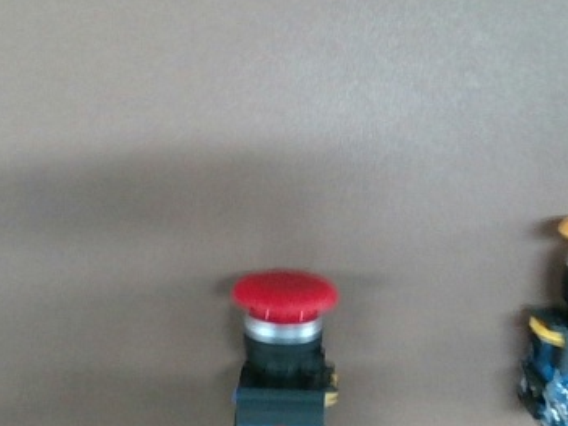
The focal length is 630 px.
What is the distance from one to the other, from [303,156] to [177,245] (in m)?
0.059

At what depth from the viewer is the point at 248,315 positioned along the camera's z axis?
0.224 metres

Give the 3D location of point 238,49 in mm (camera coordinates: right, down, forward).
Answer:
(-17, -58, 234)

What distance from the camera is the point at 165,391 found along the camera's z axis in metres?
0.250

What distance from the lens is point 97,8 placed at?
232 mm

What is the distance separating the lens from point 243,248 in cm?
24.3

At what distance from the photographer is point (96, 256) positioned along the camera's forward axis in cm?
24.3

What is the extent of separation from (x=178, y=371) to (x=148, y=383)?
0.014m

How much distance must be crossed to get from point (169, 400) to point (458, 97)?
162mm

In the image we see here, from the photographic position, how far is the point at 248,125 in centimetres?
23.7

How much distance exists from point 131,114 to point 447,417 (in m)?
0.172

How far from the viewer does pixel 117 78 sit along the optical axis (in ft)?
0.771

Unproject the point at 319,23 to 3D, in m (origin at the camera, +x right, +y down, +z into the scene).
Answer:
(0.012, -0.067, 0.232)

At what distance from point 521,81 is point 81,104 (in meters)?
0.161

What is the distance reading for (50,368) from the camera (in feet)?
0.815

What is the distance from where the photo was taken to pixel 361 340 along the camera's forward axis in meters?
0.247

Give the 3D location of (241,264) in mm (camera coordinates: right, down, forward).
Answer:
(-17, 20, 244)

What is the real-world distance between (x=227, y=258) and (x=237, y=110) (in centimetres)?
5.6
